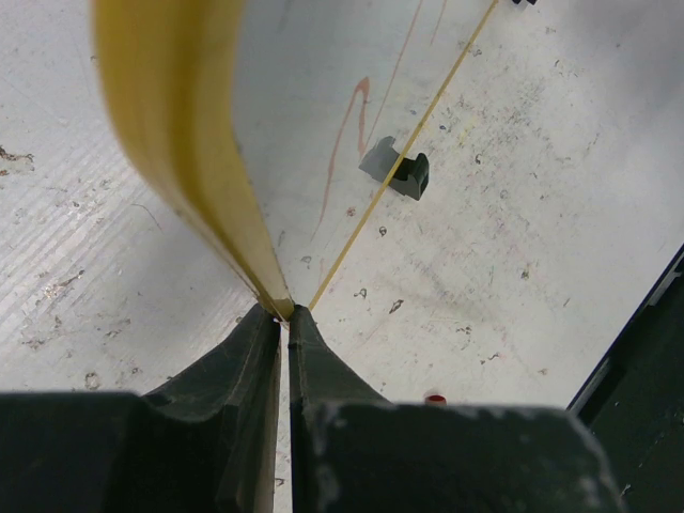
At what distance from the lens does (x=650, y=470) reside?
0.375 metres

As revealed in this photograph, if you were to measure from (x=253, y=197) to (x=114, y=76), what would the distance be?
8.5 centimetres

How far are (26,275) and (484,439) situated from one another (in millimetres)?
223

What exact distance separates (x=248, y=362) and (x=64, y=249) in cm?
15.5

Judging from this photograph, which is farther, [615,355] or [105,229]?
[615,355]

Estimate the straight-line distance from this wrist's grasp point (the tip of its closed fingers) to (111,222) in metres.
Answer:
0.113

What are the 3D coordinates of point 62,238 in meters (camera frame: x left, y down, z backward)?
(0.128, -0.008, -0.200)

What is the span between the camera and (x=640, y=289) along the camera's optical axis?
14.08 inches

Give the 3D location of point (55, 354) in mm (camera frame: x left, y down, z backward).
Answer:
(134, 46, -202)

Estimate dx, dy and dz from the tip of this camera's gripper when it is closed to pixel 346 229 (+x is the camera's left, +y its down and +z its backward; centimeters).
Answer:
(-2.1, -3.4, -11.0)

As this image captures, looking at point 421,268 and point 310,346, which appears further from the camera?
point 421,268

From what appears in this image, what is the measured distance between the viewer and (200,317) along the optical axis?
0.229 meters

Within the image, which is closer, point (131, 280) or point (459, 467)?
point (459, 467)

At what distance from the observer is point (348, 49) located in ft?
0.828

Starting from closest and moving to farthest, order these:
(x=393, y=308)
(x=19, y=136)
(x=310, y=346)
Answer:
(x=310, y=346)
(x=19, y=136)
(x=393, y=308)

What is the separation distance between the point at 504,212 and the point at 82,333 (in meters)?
0.251

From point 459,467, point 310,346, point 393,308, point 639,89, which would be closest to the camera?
point 459,467

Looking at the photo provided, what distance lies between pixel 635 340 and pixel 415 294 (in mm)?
197

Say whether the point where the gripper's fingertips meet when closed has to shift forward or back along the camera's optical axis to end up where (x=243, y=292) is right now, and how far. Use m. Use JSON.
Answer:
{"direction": "forward", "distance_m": 0.089}

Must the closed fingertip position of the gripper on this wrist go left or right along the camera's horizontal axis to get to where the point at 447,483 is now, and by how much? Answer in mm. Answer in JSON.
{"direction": "right", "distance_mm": 26}

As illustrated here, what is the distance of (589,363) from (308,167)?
24.9cm

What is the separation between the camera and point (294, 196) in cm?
24.5

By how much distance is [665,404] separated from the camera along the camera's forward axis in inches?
14.75

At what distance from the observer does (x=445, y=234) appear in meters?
0.284

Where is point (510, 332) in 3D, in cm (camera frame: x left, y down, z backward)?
(-10.9, 5.0, -31.1)

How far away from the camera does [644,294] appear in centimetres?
36.0

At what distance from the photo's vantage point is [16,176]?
191 millimetres
